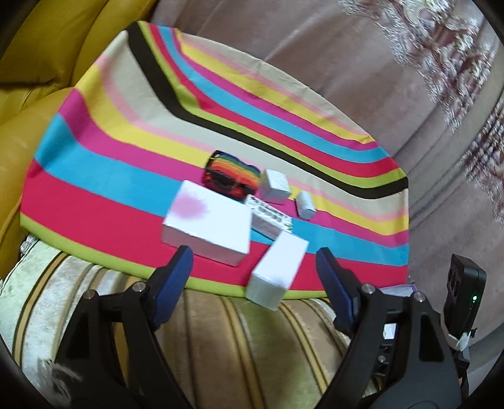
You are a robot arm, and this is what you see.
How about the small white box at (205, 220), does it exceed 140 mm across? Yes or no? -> no
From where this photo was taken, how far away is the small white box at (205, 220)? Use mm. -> about 190 mm
